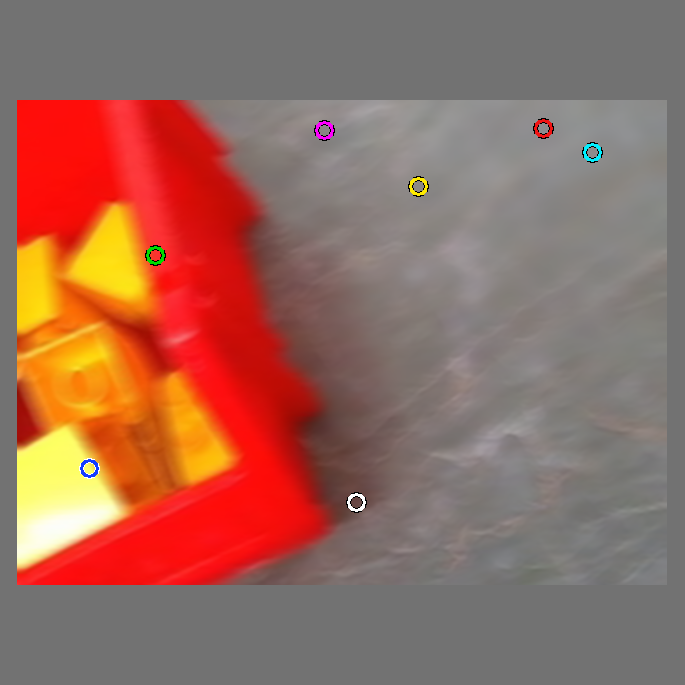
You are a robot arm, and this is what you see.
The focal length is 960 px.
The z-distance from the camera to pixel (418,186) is 34 cm.
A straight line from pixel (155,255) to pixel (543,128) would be 14 cm long.
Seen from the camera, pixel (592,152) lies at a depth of 32 cm.
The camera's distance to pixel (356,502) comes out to 29 cm.
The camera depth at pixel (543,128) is 33 cm.
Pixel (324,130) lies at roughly 38 cm from the camera.
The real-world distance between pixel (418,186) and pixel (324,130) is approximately 5 cm.
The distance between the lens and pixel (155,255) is 27 cm.
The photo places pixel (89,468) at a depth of 29 cm.
